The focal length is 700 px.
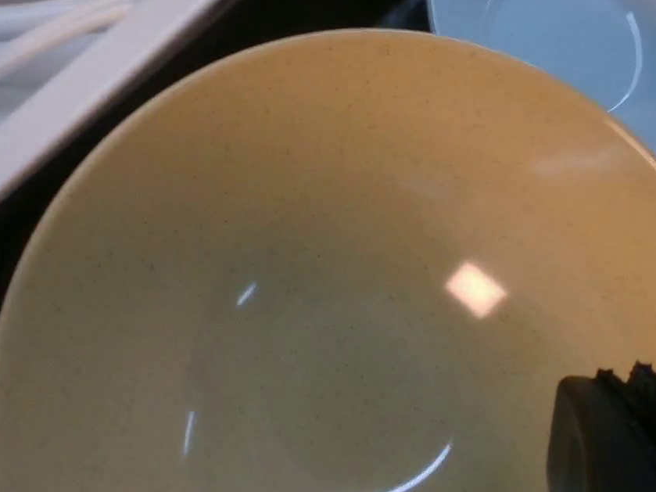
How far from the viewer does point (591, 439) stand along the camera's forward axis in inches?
3.79

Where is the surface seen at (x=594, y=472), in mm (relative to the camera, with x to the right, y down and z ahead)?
(34, 29, 90)

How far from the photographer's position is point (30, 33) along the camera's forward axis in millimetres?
280

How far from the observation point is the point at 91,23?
28.3 centimetres

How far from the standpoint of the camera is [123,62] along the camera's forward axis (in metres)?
0.26

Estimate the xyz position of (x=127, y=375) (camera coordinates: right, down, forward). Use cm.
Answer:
(-5.9, 3.8, 21.0)

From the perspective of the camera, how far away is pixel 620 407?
0.332ft

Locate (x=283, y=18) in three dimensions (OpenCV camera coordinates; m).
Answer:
(-0.018, -0.093, 0.291)

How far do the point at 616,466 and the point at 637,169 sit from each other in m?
0.15

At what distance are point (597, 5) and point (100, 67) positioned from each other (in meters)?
0.21

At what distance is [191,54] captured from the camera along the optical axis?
27.5cm

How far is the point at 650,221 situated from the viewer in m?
0.21

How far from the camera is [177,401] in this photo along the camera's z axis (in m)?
0.22

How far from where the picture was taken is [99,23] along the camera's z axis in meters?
0.28

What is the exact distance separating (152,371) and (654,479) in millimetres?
162

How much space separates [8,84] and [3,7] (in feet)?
0.11

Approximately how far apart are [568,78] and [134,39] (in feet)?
0.58
